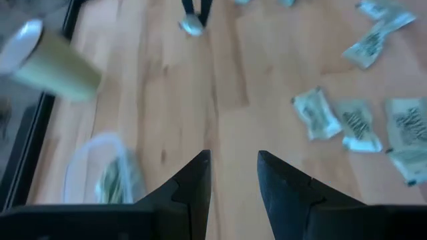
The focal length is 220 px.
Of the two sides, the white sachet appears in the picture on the right.
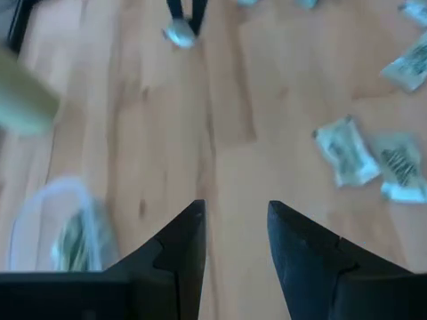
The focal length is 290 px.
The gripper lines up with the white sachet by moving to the right.
